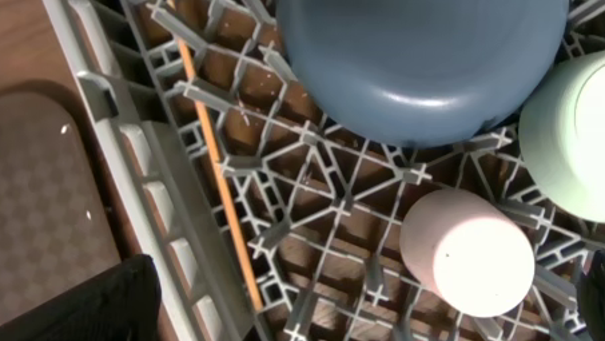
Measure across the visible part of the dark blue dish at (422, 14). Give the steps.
Physical size ≈ 17.9 cm
Opposite edges: (278, 20), (565, 20)
Size in pixels = 565 − 278 = 287 px
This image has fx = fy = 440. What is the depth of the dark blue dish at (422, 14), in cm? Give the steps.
Distance from the camera = focal length × physical size ÷ size in pixels = 440 × 17.9 ÷ 287 = 27.4 cm
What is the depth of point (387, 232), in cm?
33.3
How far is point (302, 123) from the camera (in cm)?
34.7
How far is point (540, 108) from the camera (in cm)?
28.6
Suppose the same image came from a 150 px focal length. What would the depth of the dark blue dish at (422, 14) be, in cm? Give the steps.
Distance from the camera = focal length × physical size ÷ size in pixels = 150 × 17.9 ÷ 287 = 9.4 cm
